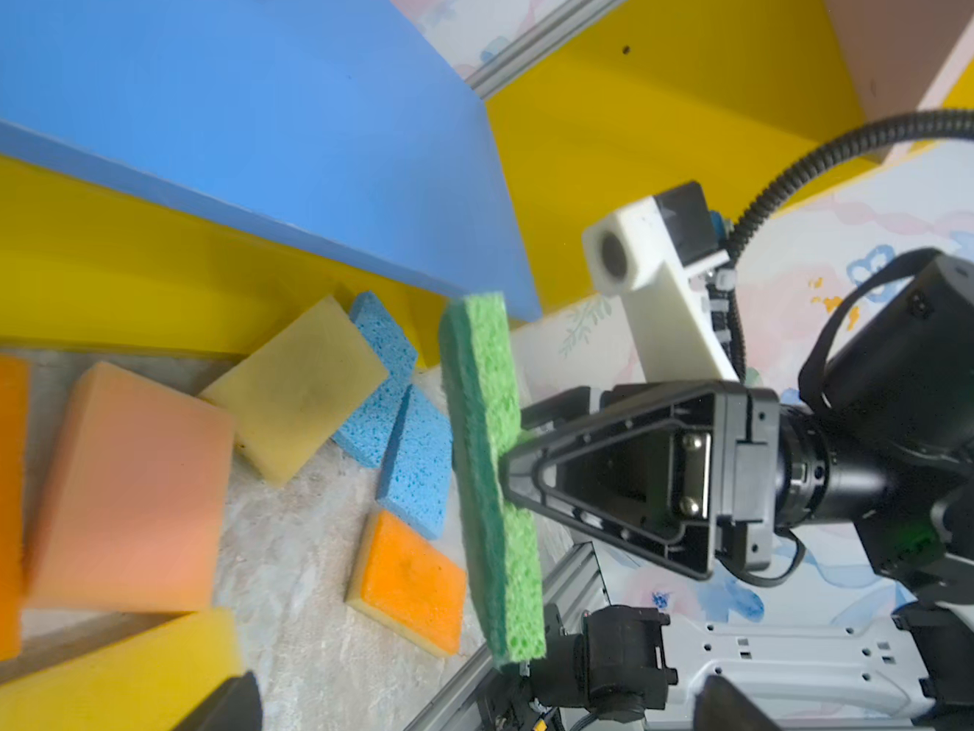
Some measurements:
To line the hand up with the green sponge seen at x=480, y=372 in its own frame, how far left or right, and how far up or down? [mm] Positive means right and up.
3, 28
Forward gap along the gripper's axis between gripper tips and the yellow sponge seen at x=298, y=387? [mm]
241
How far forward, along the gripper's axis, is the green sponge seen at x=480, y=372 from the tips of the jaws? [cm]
8.9
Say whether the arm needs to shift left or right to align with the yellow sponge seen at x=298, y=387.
left
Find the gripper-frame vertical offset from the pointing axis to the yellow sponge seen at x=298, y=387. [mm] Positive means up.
-41
